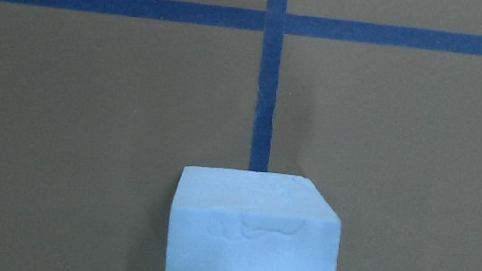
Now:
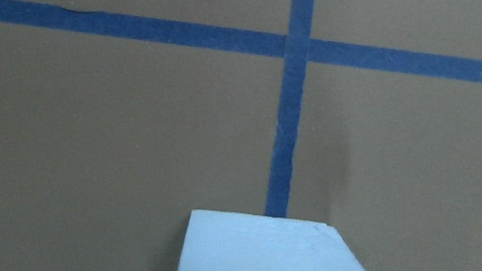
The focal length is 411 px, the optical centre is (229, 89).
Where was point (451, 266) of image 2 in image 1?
[413, 212]
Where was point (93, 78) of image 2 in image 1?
[94, 52]
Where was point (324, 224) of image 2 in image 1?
[301, 176]
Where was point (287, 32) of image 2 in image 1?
[265, 8]
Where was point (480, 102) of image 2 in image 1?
[437, 68]
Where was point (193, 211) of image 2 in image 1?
[186, 167]
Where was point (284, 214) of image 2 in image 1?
[266, 169]
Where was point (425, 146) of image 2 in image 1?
[389, 107]
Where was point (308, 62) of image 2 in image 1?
[285, 35]
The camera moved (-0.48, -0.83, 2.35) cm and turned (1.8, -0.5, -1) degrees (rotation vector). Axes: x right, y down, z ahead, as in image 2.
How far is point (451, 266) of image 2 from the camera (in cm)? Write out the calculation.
In image 1: (413, 212)
Lens distortion: small
With the camera's turn undone = (413, 212) rotated by (-1.8, 0.5, 1) degrees = (417, 230)
Parallax in y = 230 − 266 = -36 px
Pixels from centre = 230 − 89 = 141 px
Depth = (focal length × move down − pixels from centre × move ahead) ÷ parallax = (411 × (-0.83) − 141 × 2.35) ÷ (-36) = (-341.13 − 331.35) ÷ (-36) = -672.48 ÷ (-36) = 18.7 cm
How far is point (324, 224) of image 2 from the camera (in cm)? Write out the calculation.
In image 1: (301, 176)
Lens distortion: small
With the camera's turn undone = (301, 176) rotated by (-1.8, 0.5, 1) degrees = (304, 191)
Parallax in y = 191 − 224 = -33 px
Pixels from centre = 191 − 89 = 102 px
Depth = (focal length × move down − pixels from centre × move ahead) ÷ parallax = (411 × (-0.83) − 102 × 2.35) ÷ (-33) = (-341.13 − 239.7) ÷ (-33) = -580.83 ÷ (-33) = 17.6 cm
